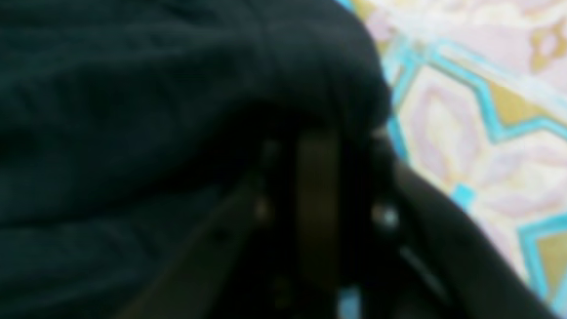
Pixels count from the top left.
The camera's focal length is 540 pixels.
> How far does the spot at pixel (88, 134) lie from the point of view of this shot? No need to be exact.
0.18 m.
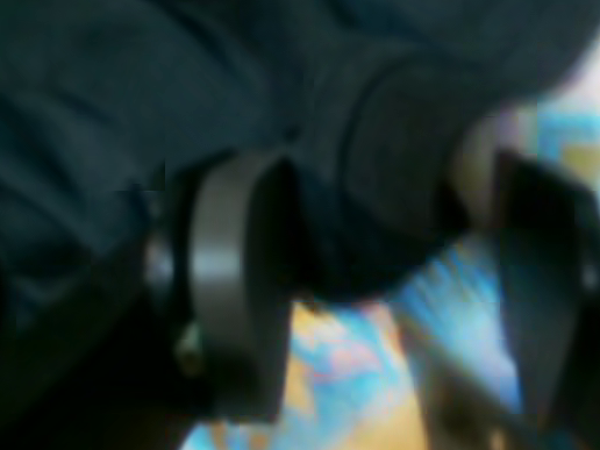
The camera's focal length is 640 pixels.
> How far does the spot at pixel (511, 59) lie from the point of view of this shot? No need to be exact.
0.12 m.
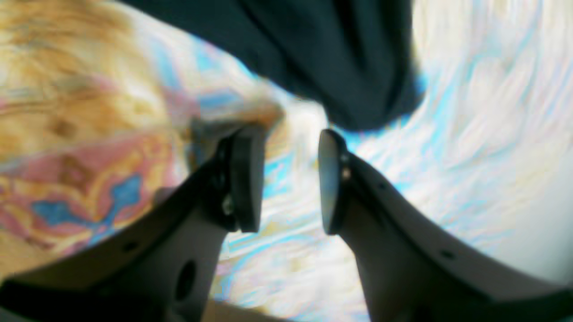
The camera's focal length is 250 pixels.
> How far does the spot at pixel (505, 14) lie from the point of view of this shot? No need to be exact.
0.16 m.
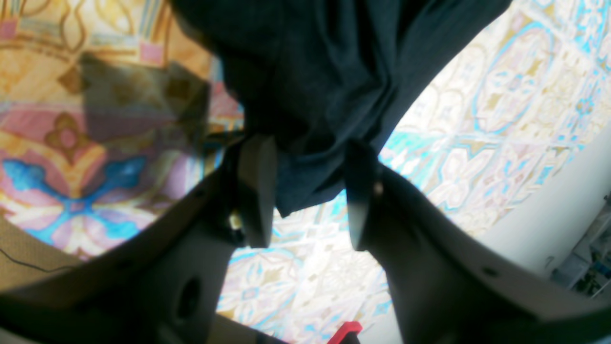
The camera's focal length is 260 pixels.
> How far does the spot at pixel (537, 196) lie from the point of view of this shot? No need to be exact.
0.36 m.
